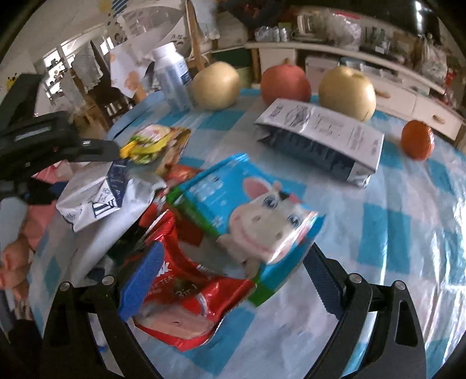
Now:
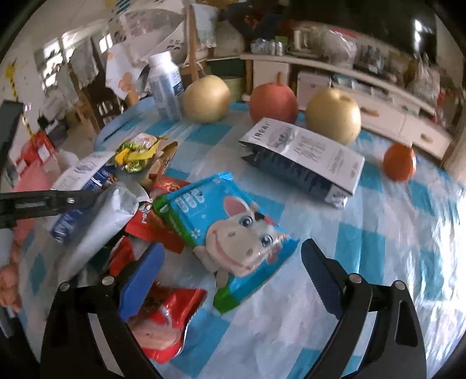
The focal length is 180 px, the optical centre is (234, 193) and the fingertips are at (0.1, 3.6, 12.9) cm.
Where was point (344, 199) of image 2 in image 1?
[367, 178]
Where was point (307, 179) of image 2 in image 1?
[327, 157]
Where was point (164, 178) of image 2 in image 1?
[180, 167]
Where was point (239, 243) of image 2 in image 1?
[265, 227]
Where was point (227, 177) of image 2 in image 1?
[244, 158]
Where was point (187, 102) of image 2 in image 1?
[196, 90]
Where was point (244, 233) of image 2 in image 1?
[270, 216]
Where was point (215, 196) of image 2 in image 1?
[234, 180]
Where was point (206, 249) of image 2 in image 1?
[231, 238]
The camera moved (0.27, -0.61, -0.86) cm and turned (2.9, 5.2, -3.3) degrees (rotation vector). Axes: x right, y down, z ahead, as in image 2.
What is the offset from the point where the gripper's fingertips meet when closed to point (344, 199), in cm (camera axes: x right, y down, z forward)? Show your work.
Match in image 1: (367, 178)
Lens distortion: too large to triangulate
Estimated depth ≈ 15.0 cm
Right of the camera ≈ 10.7 cm
Down from the camera ≈ 0.6 cm
From the fingertips = (right, down, depth) − fingertips = (10.7, 0.6, 15.0) − (0.1, 3.6, 12.9) = (10.6, -3.0, 2.1) cm
Would closing now pinch that exact spot? no
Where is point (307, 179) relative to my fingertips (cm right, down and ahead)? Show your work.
Match in image 1: (327, 157)
Lens distortion: too large to triangulate
Estimated depth ≈ 15.5 cm
Right of the camera ≈ 6.7 cm
Down from the camera ≈ -1.3 cm
From the fingertips = (right, down, depth) − fingertips = (6.7, -1.3, 15.5) − (0.1, 3.6, 12.9) = (6.6, -4.9, 2.6) cm
Would closing now pinch that exact spot? no
